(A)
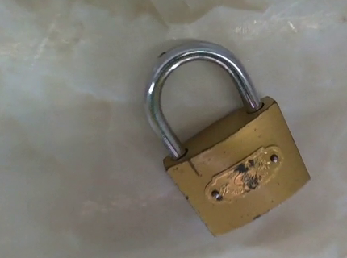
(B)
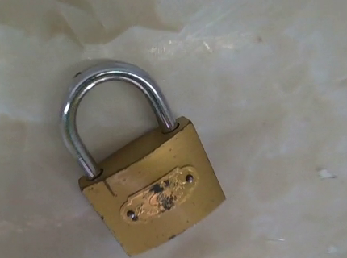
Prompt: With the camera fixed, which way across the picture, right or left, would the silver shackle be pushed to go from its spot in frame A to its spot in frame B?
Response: left

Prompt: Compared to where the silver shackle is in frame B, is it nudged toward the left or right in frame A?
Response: right

